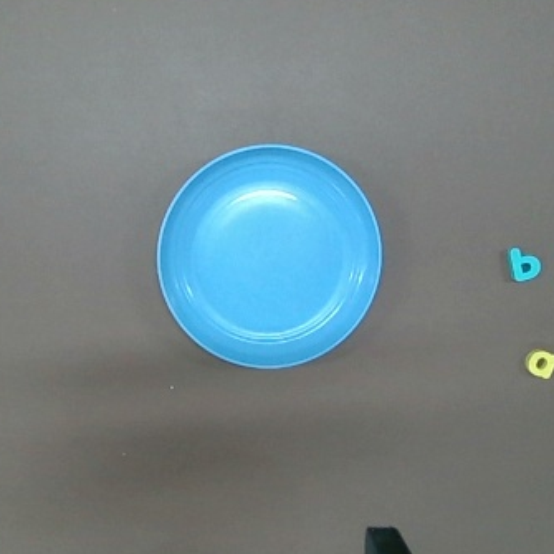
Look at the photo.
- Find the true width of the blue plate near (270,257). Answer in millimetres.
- 197 mm.
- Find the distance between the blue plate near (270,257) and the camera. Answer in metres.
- 0.579 m.
